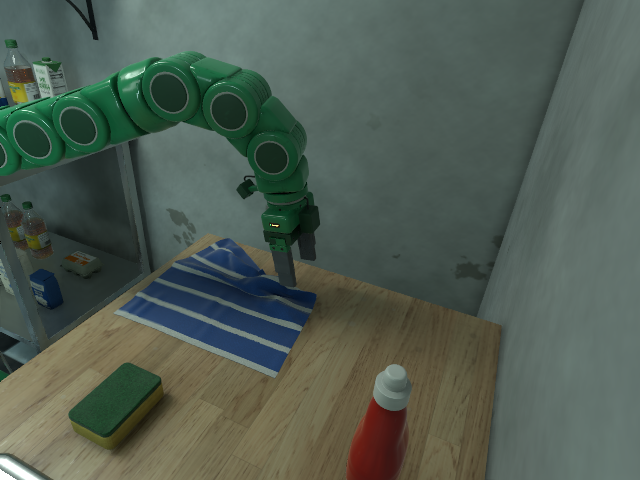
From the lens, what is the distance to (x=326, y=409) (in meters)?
0.575

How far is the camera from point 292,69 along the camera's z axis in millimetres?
1300

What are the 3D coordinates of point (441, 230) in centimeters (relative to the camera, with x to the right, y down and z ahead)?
(38.2, -3.0, 134.1)

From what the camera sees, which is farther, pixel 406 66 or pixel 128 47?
pixel 128 47

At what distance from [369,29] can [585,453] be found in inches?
45.13

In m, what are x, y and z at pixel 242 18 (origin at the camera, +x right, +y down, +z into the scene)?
(-0.234, -0.670, 1.291)

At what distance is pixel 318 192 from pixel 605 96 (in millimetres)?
1048

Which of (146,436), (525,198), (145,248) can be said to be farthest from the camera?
(145,248)

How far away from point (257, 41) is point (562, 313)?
1212 millimetres

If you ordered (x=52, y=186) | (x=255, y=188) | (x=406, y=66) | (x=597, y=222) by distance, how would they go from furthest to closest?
(x=52, y=186) → (x=406, y=66) → (x=255, y=188) → (x=597, y=222)

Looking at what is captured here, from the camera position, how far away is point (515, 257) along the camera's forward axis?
2.769 feet

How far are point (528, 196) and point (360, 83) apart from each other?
1.901 feet

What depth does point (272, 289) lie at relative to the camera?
762 mm

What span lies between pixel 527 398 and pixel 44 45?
6.605ft

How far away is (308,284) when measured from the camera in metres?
0.807

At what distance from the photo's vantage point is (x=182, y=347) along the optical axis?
0.652 m

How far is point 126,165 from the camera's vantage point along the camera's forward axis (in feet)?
5.575

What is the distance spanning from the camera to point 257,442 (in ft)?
1.732

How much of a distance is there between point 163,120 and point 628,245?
55.0 cm

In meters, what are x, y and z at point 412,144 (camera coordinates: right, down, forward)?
(0.272, -0.281, 1.254)

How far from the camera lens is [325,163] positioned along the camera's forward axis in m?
1.401

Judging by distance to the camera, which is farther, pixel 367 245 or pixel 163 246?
pixel 163 246

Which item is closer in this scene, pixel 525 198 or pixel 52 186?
pixel 525 198
